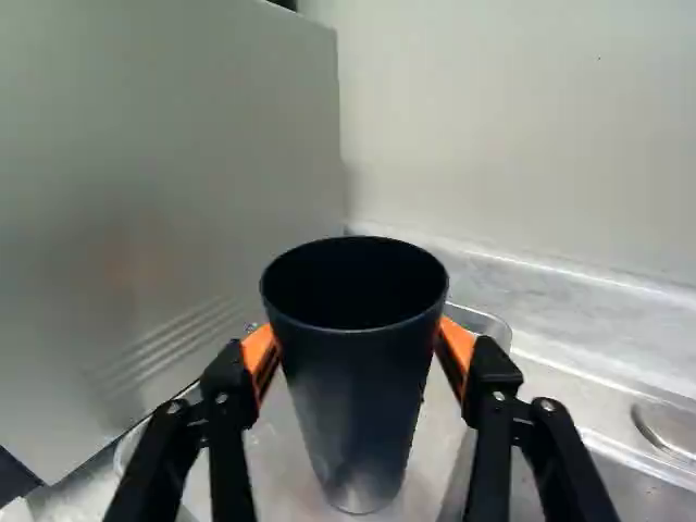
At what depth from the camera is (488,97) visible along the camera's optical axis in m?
0.279

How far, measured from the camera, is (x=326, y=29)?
25.6cm

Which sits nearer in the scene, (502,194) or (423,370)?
(423,370)

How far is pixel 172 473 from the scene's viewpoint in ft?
0.323

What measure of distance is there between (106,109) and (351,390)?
0.201 meters

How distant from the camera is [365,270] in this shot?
15.1cm

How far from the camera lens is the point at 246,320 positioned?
0.278 m

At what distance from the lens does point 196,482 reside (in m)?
0.192

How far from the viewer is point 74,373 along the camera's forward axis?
0.161 m

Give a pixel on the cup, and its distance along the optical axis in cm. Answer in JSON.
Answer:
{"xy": [358, 393], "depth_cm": 9.7}

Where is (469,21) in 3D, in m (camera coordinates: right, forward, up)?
(0.114, 0.261, 0.258)

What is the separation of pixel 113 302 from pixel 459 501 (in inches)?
10.64

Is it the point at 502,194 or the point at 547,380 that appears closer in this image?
the point at 547,380

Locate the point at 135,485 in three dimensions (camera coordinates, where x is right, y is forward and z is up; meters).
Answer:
(-0.074, 0.083, -0.071)

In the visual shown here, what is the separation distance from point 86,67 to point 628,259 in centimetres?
46.3

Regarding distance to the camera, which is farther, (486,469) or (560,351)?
(560,351)

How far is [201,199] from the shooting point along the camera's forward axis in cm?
20.3

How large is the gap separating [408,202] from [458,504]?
12.94 inches
